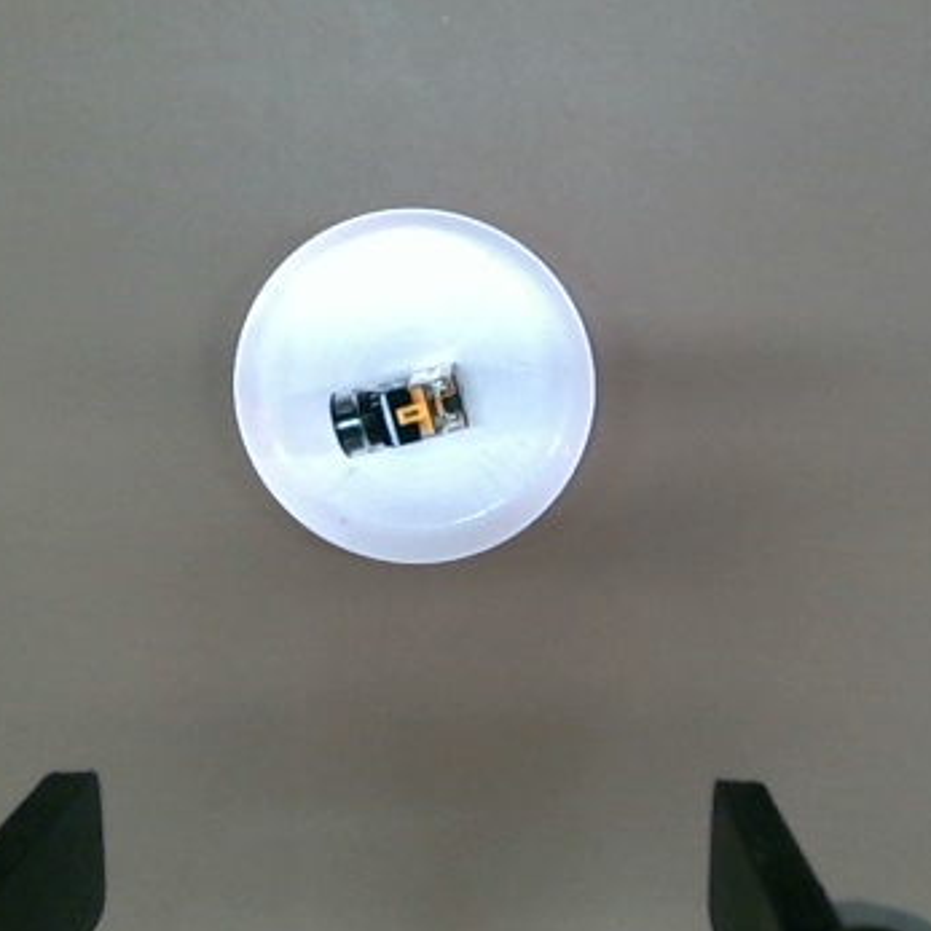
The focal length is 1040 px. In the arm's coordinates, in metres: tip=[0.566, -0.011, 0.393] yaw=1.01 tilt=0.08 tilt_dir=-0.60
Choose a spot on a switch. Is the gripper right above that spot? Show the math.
Switch: at (401, 417)
Spot straight below the gripper: (457, 405)
Gap right in the image ~ -0.028 m
Gap up in the image ~ -0.003 m
Image right, in the arm's axes = (cos(yaw), sin(yaw)) = (cos(1.01), sin(1.01)) = (0.532, 0.847)
Image up, in the arm's axes = (-sin(yaw), cos(yaw)) = (-0.847, 0.532)
Move = gap right * image right + gap up * image up = -0.028 * (0.532, 0.847) + (-0.003) * (-0.847, 0.532) = (-0.012, -0.025) m
Goal = tip + move = (0.566, -0.011) + (-0.012, -0.025) = (0.554, -0.036) m
Distance to move = sqrt((-0.012)**2 + (-0.025)**2) = 0.028 m
Lined up (within 0.02 m)? 0.028 >= 0.02, so no
